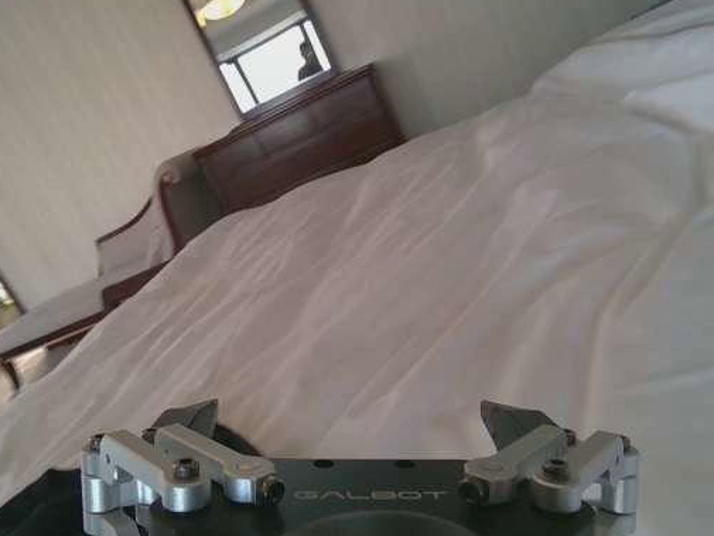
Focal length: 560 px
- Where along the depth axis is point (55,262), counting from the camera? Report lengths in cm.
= 404.8
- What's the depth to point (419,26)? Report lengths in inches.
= 128.7
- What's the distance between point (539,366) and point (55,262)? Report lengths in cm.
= 436.8
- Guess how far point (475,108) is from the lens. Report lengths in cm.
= 338.6
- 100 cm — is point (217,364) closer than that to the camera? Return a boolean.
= True
